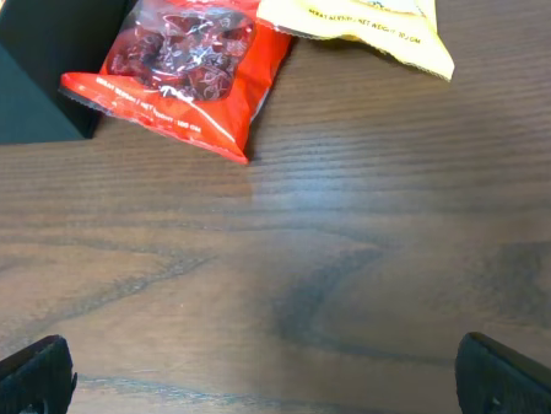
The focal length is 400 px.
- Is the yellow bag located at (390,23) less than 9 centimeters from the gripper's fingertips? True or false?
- false
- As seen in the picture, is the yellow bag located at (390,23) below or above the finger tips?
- above
